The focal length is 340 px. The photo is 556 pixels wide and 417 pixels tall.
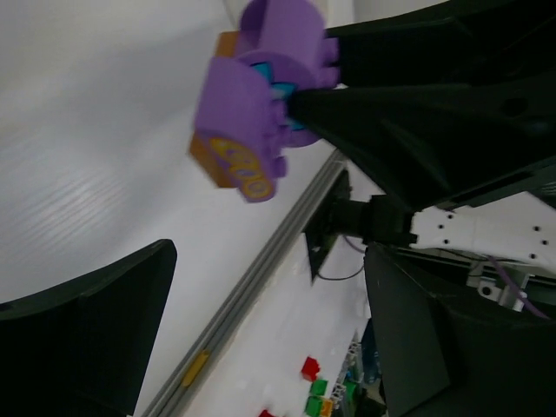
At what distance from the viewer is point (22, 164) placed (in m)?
0.18

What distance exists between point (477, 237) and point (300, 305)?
10.87 inches

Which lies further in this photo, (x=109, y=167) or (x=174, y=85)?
(x=174, y=85)

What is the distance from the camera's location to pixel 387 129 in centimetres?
13.9

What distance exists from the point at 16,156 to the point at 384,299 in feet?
0.64

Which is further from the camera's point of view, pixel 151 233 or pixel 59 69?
pixel 151 233

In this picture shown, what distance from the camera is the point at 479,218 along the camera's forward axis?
0.46 metres

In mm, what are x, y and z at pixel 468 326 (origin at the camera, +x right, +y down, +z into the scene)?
(36, 21, 63)

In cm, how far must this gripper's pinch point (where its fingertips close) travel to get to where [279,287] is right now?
33.1

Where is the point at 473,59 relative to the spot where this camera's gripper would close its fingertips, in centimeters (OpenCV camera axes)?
(9.4, -8.5, 0.3)

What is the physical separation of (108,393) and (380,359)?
3.46 inches

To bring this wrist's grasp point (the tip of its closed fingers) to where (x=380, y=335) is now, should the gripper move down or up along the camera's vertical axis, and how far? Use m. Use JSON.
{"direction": "down", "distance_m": 0.028}

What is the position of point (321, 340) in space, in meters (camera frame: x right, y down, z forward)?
(0.085, 0.255, 0.671)

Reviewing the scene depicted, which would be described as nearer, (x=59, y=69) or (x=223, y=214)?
(x=59, y=69)

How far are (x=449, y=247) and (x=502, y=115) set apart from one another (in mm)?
399

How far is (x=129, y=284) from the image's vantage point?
10.7 cm

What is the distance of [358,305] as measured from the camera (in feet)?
3.00

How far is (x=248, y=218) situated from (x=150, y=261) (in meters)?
0.26

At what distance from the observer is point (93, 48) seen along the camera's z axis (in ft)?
0.68

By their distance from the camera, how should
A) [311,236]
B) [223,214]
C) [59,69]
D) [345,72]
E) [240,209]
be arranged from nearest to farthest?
[345,72] < [59,69] < [223,214] < [240,209] < [311,236]

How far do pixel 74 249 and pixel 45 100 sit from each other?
9.0 centimetres

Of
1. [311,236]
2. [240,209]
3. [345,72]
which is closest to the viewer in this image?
[345,72]

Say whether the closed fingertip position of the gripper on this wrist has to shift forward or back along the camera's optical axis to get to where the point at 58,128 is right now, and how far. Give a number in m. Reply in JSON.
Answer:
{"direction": "forward", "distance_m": 0.046}

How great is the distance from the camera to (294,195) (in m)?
0.48

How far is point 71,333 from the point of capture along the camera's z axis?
7.9 centimetres

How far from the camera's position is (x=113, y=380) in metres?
0.10

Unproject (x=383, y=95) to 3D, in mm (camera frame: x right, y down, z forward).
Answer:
(40, -44, 129)
